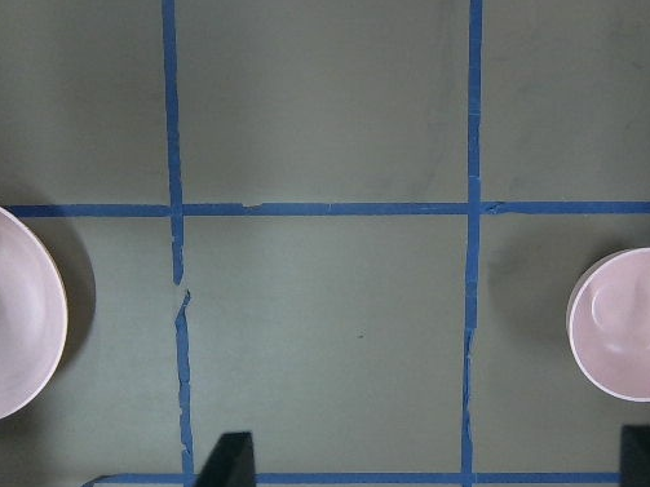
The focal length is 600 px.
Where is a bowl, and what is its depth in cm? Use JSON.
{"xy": [646, 309], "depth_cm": 50.3}
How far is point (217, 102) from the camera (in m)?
0.481
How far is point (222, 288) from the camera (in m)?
0.501
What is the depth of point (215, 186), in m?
0.490
